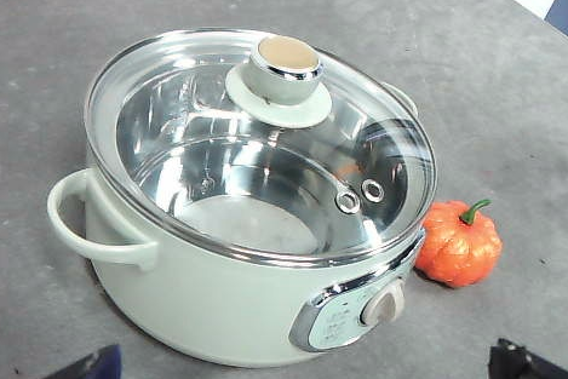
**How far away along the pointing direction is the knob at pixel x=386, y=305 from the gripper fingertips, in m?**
Approximately 0.22 metres

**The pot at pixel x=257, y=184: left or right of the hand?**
Left

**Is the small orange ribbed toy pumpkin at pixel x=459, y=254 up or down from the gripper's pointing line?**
Down

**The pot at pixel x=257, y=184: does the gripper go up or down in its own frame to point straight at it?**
Down

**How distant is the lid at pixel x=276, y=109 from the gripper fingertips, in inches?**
Approximately 9 inches

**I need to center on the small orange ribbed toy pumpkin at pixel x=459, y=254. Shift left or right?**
Right

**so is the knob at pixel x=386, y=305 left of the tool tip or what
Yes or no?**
No

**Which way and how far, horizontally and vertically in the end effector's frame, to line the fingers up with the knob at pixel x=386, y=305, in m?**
Right by 0.05 metres / down by 0.09 metres

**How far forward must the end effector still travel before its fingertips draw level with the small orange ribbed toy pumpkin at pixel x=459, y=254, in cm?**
Approximately 34 centimetres

